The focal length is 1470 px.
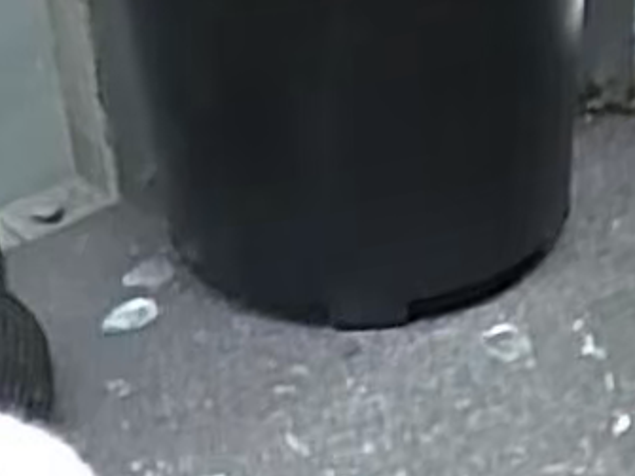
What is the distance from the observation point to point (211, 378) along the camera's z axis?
1.760 ft

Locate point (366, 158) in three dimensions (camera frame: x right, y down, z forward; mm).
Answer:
(18, -29, 544)

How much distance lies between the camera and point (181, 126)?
576 mm

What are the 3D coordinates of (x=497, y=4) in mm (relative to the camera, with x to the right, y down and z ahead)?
(63, -82, 518)

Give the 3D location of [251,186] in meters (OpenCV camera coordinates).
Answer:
(-0.025, -0.020, 0.565)

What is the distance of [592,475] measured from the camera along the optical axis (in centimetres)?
46.8

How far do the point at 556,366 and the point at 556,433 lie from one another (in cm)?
3.6

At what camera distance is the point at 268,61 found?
20.24 inches

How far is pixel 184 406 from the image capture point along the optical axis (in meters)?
0.526

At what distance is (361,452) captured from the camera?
0.487 metres

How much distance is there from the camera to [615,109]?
2.237 ft

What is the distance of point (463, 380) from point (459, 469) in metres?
0.047

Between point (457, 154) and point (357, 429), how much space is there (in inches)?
4.83

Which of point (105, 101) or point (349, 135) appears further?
point (105, 101)

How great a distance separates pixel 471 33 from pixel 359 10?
0.173 feet

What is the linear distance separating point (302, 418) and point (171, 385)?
0.184 ft

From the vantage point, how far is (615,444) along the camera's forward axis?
1.570ft

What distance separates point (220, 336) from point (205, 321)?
0.011m

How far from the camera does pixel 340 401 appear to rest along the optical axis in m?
0.512

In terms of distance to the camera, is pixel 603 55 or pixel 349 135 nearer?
pixel 349 135
